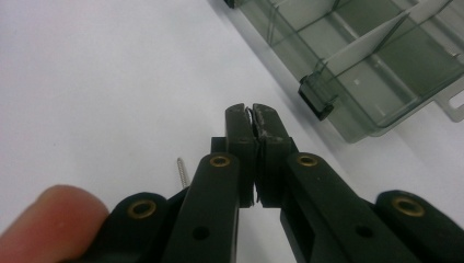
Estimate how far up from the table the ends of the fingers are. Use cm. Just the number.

5.5

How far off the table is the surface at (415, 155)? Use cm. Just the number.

0.0

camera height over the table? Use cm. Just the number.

16.6

